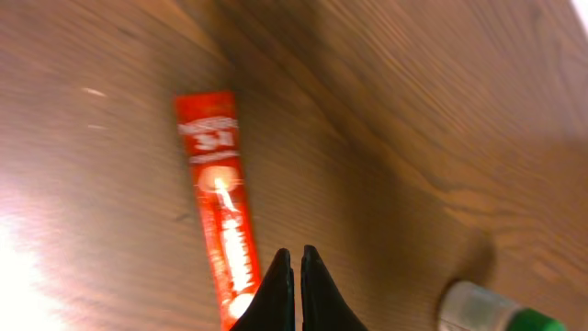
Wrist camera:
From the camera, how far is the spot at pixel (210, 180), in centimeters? It's about 17.9 cm away.
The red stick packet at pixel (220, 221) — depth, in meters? It's roughly 0.183 m from the lens.
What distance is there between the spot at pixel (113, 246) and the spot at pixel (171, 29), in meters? Looks like 0.124 m.
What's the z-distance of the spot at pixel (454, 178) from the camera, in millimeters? Estimated at 304 mm.
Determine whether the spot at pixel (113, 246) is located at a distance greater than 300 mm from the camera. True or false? false
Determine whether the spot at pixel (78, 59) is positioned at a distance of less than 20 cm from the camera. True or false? true
